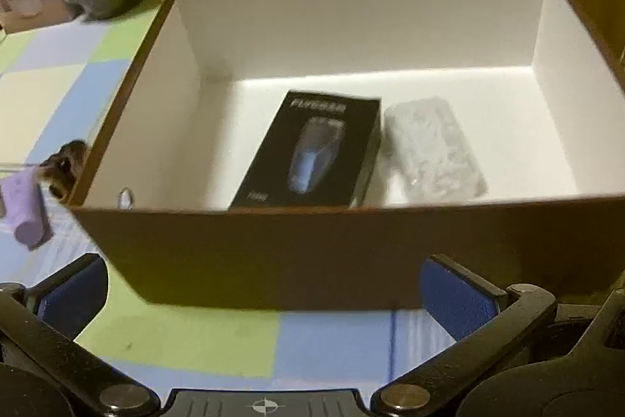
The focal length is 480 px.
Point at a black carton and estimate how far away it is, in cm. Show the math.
Position in the image: (316, 152)
Edges: (258, 149), (376, 151)
Size in the image = √((376 - 258)² + (151 - 149)²) = 118 px
True size ≈ 8.7 cm
Depth = focal length × true size / size in the image = 480 × 8.7 / 118 = 35.4 cm
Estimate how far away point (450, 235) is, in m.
0.222
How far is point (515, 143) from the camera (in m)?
0.363
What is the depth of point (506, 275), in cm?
24.8
